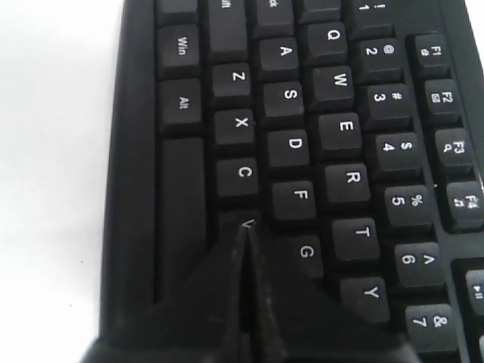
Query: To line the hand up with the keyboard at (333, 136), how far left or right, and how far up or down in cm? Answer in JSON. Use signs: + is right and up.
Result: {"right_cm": 3.2, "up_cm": 3.7}
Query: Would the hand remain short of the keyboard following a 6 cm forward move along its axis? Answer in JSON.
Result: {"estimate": false}
